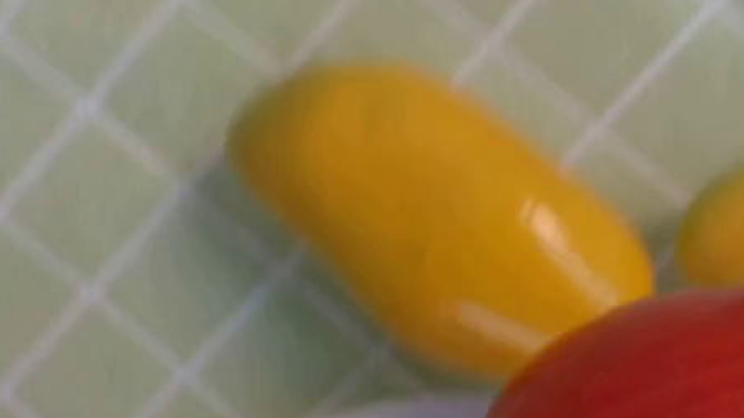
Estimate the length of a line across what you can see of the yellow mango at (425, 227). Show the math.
Actual size ≈ 6.0 cm
Opposite edges: (364, 302), (507, 128)
Size in pixels = √((507 - 364)² + (302 - 128)²) = 225 px
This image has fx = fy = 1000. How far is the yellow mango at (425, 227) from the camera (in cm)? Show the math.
Distance = focal length × actual size / size in pixels = 1000 × 6.0 / 225 = 26.7 cm
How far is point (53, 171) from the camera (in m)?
0.320
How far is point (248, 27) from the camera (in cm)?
30.3
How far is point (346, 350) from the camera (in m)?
0.308
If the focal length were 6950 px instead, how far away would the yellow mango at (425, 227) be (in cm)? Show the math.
Distance = focal length × actual size / size in pixels = 6950 × 6.0 / 225 = 185.3 cm
